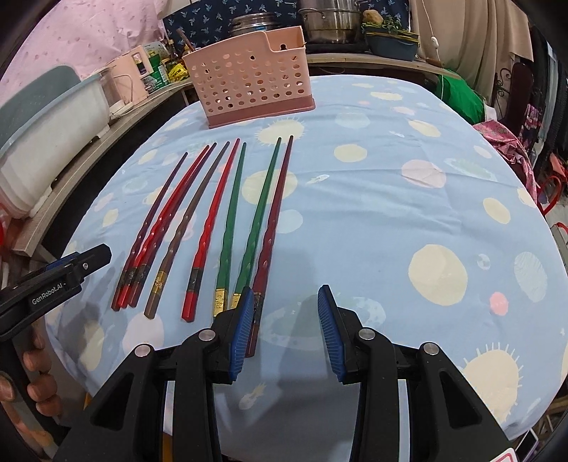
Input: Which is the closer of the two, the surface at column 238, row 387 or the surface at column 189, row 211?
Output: Between the surface at column 238, row 387 and the surface at column 189, row 211, the one that comes first in depth is the surface at column 238, row 387.
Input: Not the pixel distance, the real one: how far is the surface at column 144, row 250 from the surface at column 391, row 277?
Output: The Euclidean distance from the surface at column 144, row 250 to the surface at column 391, row 277 measures 21 cm.
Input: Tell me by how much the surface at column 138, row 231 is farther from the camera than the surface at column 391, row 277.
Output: With the surface at column 391, row 277 set to zero depth, the surface at column 138, row 231 sits at 8 cm.
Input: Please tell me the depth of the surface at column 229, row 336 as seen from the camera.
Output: The depth of the surface at column 229, row 336 is 8 cm.
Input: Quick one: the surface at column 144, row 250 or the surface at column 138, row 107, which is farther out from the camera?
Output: Given the surface at column 138, row 107 and the surface at column 144, row 250, the farther one from the lens is the surface at column 138, row 107.
